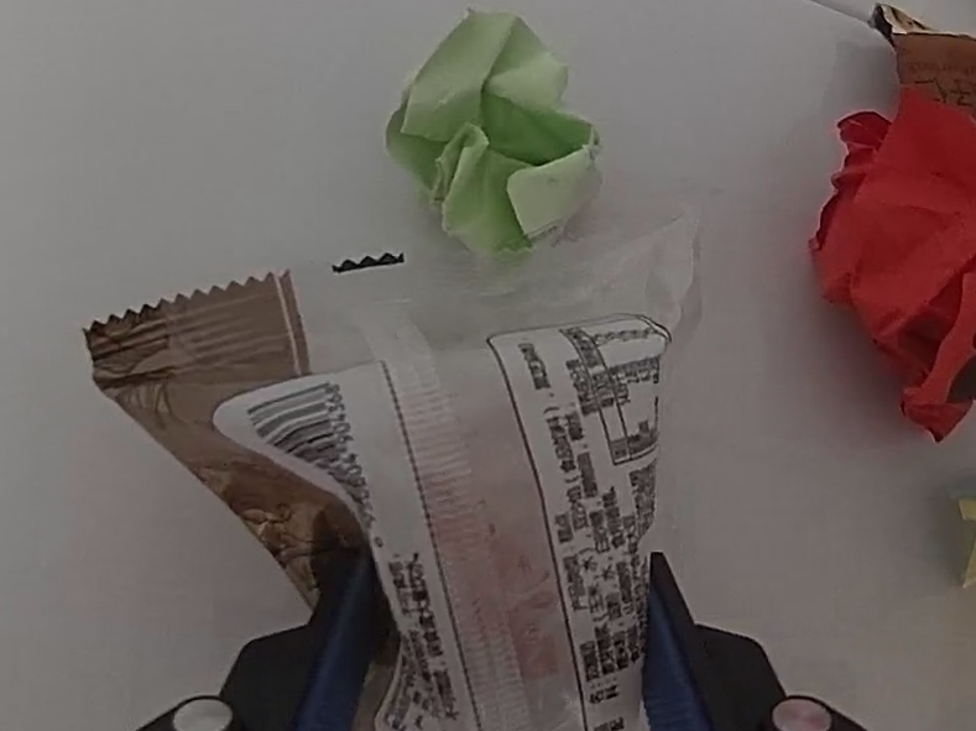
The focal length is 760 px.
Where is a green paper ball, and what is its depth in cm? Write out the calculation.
Position in the image: (494, 129)
Edges: (429, 203), (568, 72)
Apparent size = sqrt((568 - 429)^2 + (203 - 72)^2) = 191 px
Actual size: about 3.2 cm
Distance = focal length * actual size / apparent size = 760 * 3.2 / 191 = 12.7 cm
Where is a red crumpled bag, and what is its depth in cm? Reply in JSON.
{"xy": [963, 266], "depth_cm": 11.3}
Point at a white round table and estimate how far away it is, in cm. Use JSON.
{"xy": [15, 85], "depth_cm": 13.4}
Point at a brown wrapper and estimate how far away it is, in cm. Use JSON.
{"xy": [215, 384], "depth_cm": 10.1}
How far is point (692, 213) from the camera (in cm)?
14.8
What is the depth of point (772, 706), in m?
0.079
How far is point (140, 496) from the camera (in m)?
0.129
